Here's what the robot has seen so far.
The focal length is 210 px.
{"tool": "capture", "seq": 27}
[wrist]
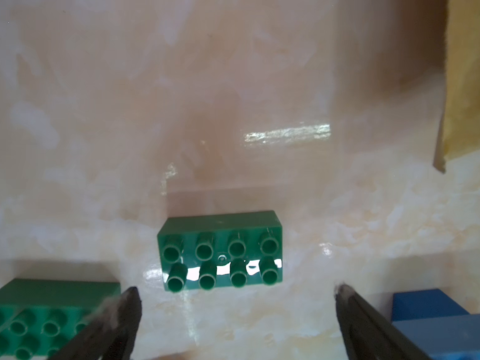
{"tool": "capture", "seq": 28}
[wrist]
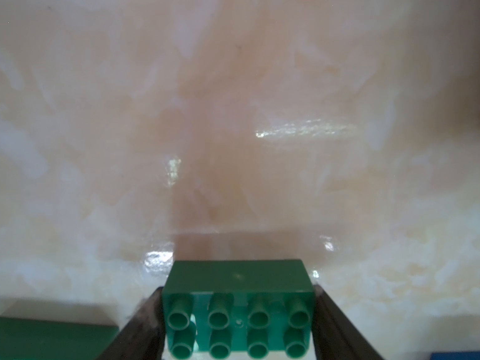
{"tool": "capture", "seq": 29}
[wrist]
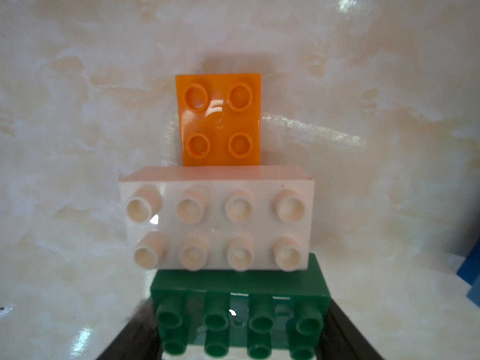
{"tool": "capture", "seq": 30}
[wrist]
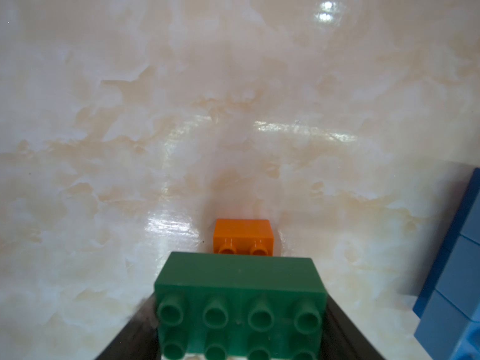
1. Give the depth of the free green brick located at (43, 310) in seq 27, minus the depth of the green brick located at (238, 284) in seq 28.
0.9 inches.
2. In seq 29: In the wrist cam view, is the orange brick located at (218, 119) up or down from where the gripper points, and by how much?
Up 2.9 inches.
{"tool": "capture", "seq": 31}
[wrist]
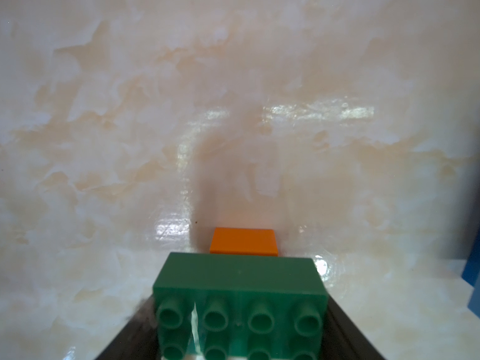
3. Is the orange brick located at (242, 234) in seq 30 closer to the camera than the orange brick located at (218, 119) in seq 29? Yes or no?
No.
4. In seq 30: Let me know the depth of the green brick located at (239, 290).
2.7 inches.
